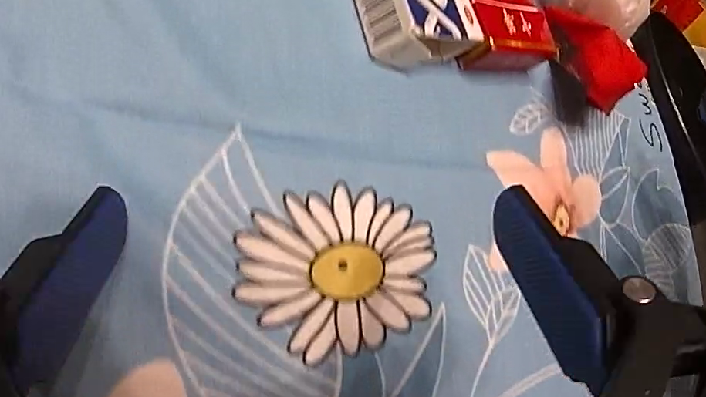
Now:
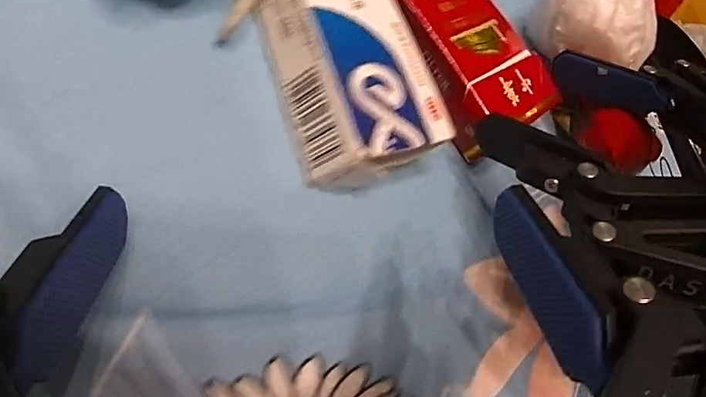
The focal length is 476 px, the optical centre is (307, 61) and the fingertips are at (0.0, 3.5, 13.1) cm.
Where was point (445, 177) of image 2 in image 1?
[474, 78]
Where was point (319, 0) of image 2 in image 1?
out of view
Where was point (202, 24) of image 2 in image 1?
out of view
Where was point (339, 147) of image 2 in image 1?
[398, 27]
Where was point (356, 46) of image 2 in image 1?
out of view
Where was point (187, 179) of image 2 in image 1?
[277, 34]
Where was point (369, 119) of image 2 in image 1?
[422, 9]
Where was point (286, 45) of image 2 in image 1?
out of view
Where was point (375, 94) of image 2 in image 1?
out of view
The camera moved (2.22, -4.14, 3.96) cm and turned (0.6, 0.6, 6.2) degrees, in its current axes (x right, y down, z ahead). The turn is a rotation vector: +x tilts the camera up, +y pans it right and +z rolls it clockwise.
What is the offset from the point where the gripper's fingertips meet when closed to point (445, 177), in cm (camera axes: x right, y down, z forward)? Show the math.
In image 1: (474, 78)
Lens distortion: small
Without the rotation = (474, 78) rotated by (-0.6, -0.6, -6.2) degrees = (470, 65)
Disparity in y = 65 - 177 = -112 px
Pixels from centre = 65 - 61 = 4 px
Depth = (focal length × move down - pixels from centre × move ahead) / disparity = (476 × (-4.14) - 4 × 3.96) / (-112) = (-1970.64 - 15.84) / (-112) = -1986.48 / (-112) = 17.7 cm
Right of the camera ≈ 5.4 cm
Down from the camera ≈ 4.6 cm
From the fingertips = (right, down, depth) - fingertips = (5.4, 4.6, 17.7) - (0.0, 3.5, 13.1) = (5.4, 1.1, 4.6) cm
Is that point where the fingertips would close? no
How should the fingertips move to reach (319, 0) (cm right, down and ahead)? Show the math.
In image 1: out of view, so can't triangulate
Depth ≈ 16.5 cm
Right of the camera = (x - centre x) × depth / focal length = (319 - 307) × 16.5 / 476 = 0.4 cm
Down from the camera = (y - centre y) × depth / focal length = (0 - 61) × 16.5 / 476 = -2.1 cm
From the fingertips = (right, down, depth) - fingertips = (0.4, -2.1, 16.5) - (0.0, 3.5, 13.1) = (0.4, -5.6, 3.4) cm
Is that point where the fingertips would close? no
